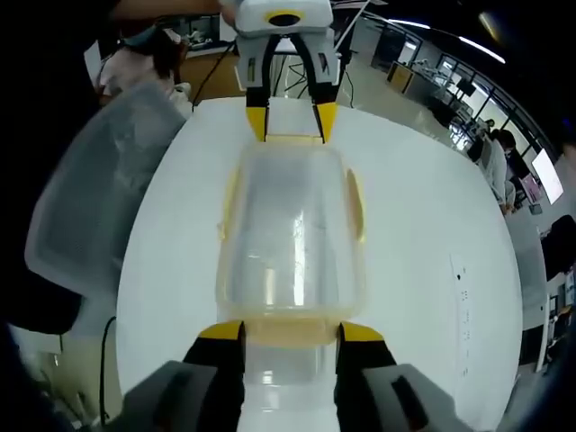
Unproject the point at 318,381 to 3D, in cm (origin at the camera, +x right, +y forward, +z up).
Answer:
(3.4, 17.3, -17.9)

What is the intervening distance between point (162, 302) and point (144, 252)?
8.0cm

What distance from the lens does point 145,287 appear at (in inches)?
7.61

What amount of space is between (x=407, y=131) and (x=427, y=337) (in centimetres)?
57.5

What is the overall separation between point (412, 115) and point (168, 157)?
3.506m

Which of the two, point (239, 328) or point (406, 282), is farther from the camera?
point (406, 282)

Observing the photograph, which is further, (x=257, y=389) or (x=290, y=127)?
(x=290, y=127)

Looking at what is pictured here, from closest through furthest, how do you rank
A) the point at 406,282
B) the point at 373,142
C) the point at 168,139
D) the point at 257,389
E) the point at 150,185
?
1. the point at 257,389
2. the point at 406,282
3. the point at 150,185
4. the point at 168,139
5. the point at 373,142

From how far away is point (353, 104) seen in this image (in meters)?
1.916

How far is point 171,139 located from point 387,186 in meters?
0.473

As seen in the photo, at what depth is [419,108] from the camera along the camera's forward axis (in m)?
2.615

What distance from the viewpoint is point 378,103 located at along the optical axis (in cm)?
213.7

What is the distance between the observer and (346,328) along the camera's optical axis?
0.312 ft

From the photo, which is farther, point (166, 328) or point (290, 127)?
point (290, 127)

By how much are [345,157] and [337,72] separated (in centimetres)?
21.7

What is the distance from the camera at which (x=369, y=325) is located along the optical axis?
209 millimetres

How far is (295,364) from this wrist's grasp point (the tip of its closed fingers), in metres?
0.113

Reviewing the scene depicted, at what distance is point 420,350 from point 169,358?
0.349m

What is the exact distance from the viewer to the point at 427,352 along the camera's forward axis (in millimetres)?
191

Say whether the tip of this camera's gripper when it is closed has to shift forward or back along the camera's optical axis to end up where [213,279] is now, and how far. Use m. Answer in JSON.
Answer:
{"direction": "forward", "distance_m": 0.087}

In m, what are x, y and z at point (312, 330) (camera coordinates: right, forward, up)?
(0.015, 0.108, -0.063)

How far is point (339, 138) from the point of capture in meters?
0.371

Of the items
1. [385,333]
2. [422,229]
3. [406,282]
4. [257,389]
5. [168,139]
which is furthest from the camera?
[168,139]

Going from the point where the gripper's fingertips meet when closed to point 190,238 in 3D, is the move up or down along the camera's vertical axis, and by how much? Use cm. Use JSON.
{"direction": "up", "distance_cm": 4.6}

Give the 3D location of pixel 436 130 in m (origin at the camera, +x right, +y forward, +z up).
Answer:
(2.549, 2.209, 1.742)

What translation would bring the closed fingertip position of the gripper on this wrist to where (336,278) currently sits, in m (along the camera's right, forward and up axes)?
(0.047, 0.097, -0.003)

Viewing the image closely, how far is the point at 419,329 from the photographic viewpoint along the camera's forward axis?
208 millimetres
